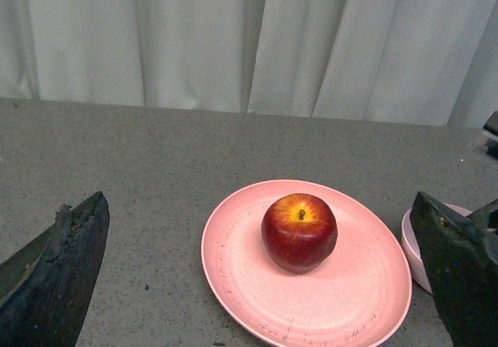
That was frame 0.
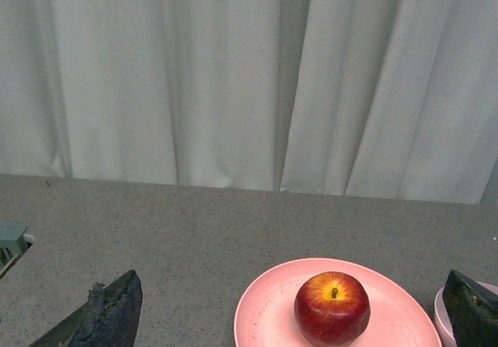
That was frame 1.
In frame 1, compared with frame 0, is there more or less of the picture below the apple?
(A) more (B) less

B

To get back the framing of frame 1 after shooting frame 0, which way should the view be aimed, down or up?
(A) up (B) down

A

